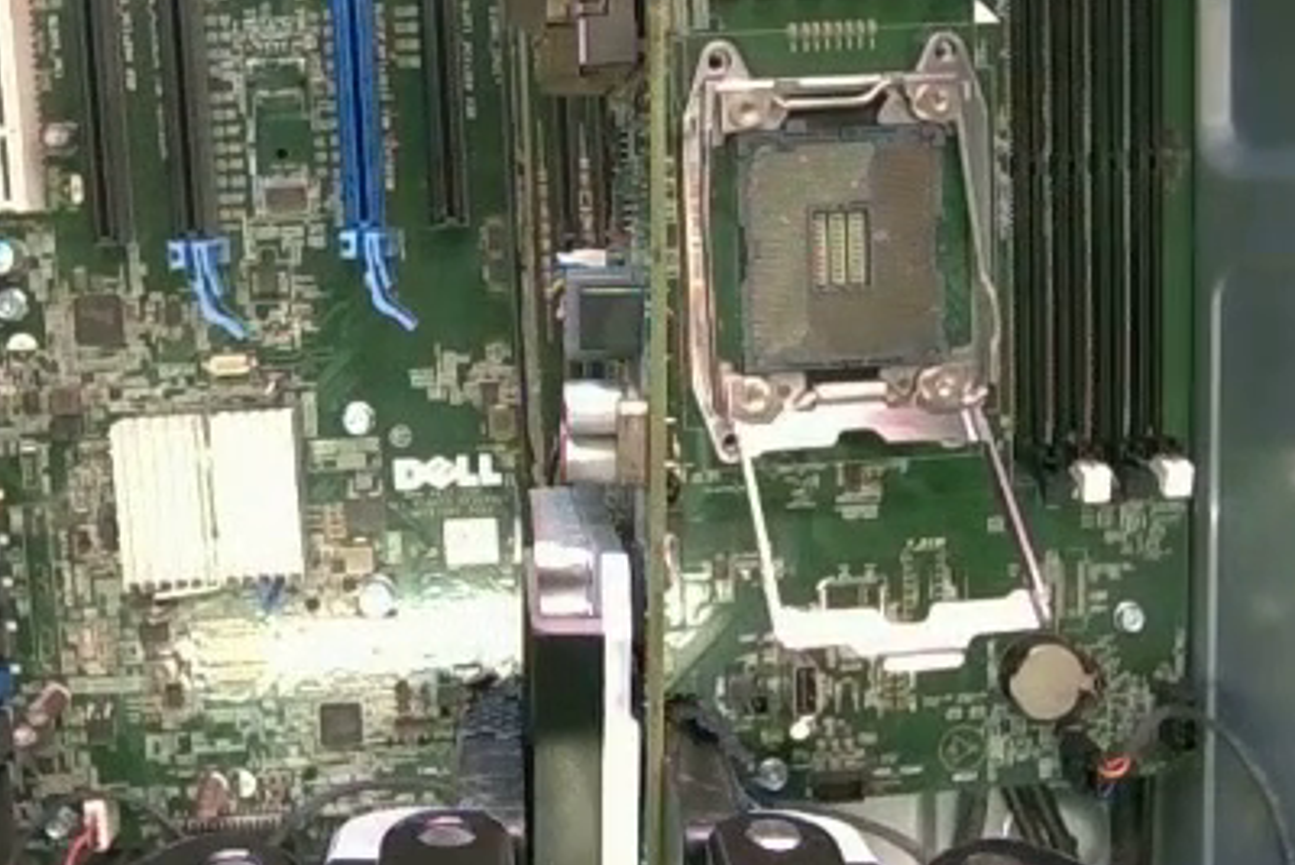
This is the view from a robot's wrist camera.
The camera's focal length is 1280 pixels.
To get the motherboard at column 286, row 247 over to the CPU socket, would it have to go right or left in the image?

Right.

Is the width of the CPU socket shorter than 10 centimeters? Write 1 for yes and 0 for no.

1

